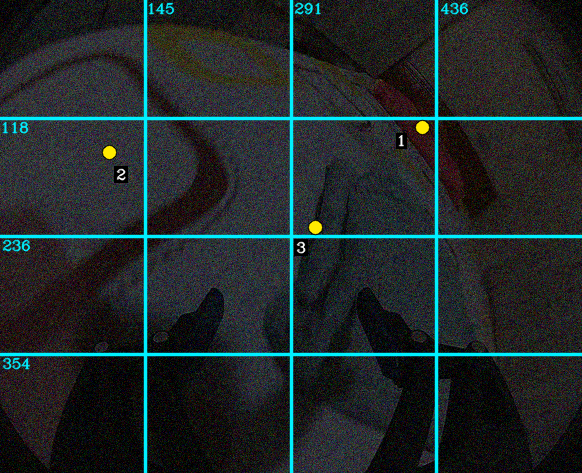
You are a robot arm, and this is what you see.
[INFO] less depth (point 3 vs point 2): point 2
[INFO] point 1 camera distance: 101.4 centimeters
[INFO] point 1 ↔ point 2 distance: 138.1 centimeters
